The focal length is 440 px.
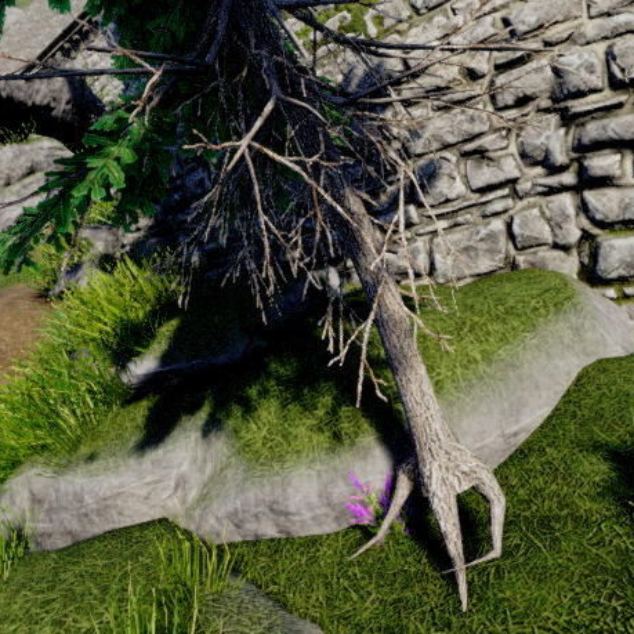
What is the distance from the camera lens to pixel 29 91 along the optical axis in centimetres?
1414

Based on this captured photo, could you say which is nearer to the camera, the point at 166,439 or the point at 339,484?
the point at 339,484

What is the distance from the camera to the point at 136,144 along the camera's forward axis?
72.8 inches

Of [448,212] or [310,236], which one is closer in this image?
[448,212]

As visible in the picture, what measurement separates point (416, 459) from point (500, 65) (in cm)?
430

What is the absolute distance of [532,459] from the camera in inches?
139

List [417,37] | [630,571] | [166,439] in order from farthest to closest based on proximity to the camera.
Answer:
1. [417,37]
2. [166,439]
3. [630,571]

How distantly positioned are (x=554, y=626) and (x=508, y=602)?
0.26 m

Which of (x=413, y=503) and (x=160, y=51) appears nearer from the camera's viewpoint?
(x=160, y=51)

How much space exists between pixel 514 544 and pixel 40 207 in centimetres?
345

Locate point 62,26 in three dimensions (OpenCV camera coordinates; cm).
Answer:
(-1476, -1691, 2415)

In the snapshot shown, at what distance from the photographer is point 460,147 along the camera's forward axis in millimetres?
5144

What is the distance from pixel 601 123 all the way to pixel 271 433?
4.47m

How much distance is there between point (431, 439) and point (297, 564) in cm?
146

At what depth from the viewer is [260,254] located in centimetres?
673

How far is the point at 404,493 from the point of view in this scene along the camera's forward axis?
131 inches

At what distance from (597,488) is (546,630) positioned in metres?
1.00

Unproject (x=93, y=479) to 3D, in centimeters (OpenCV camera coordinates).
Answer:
(-212, 152, 438)

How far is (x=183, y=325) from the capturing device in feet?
17.8

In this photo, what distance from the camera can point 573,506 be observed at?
3.11 metres

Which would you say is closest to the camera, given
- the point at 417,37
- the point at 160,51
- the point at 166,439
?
the point at 160,51

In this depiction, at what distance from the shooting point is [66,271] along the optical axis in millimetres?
8345

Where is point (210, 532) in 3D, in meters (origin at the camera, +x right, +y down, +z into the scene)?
(-0.92, 1.85, 4.05)
